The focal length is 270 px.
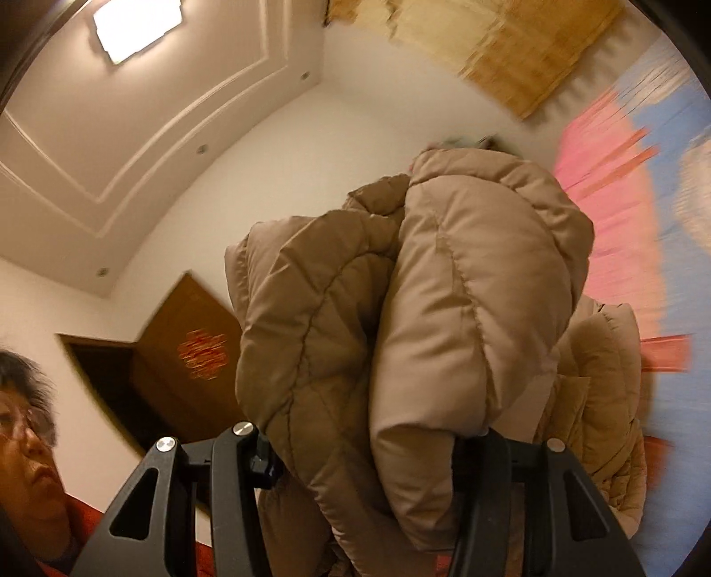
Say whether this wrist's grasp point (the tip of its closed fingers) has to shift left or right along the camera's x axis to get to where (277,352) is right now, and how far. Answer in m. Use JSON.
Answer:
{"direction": "left", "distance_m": 0.024}

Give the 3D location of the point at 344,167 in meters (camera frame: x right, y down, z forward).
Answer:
(-0.122, -1.153, 2.085)

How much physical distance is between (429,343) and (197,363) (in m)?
1.885

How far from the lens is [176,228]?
1799 mm

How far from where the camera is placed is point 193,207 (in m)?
1.845

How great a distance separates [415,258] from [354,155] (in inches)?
94.88

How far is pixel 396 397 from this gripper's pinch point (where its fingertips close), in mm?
62

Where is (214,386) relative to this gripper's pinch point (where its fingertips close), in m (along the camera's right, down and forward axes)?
(-0.938, 0.496, 1.419)

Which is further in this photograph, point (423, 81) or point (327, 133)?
point (327, 133)

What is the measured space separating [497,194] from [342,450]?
0.093 metres

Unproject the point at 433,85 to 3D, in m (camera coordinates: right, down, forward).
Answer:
(0.618, -1.825, 1.665)

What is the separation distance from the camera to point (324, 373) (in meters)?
0.079

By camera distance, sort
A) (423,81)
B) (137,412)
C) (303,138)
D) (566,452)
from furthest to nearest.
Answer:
(303,138), (423,81), (137,412), (566,452)

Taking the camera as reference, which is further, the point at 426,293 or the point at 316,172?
the point at 316,172

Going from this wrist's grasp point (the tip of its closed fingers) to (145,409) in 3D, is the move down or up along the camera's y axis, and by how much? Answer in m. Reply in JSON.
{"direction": "down", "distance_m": 0.737}

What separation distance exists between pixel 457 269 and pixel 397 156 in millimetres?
2508

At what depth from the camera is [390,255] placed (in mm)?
93

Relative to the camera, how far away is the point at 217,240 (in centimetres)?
181.8

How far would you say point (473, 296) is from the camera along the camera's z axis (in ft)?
0.232

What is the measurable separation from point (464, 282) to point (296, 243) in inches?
1.92

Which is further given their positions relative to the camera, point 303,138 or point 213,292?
point 303,138

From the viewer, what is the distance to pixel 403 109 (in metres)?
2.075

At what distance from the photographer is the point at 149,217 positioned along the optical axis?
1.706m

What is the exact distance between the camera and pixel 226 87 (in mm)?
1448

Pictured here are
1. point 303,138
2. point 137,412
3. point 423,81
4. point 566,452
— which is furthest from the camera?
point 303,138

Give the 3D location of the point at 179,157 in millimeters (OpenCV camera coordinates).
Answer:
(-1433, -1178, 1596)

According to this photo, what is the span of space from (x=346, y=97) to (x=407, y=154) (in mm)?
1000
